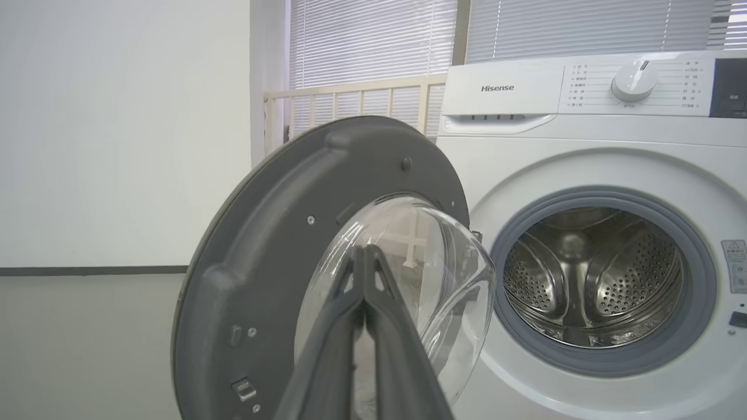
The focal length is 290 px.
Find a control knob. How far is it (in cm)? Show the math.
Position in the image: (635, 81)
Endpoints: (627, 63), (641, 99)
Size in the image = √((641 − 627)² + (99 − 63)²) = 39 px
Real size ≈ 5.9 cm
Depth = focal length × real size / size in the image = 290 × 5.9 / 39 = 43.9 cm
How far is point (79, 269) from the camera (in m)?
1.17
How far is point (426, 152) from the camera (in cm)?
37.5
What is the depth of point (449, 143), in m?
0.56
